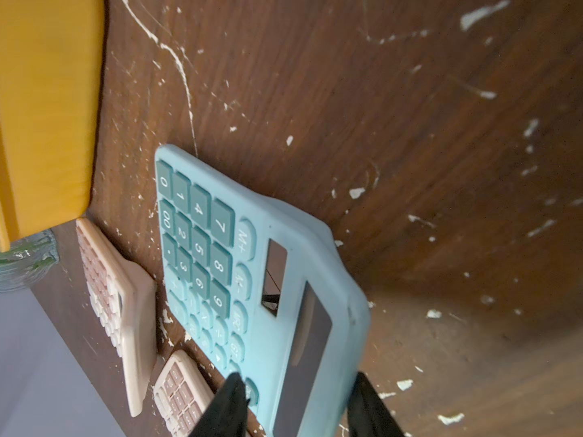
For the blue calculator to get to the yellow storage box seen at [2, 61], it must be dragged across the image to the left.
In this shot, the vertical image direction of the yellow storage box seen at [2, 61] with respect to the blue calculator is up.
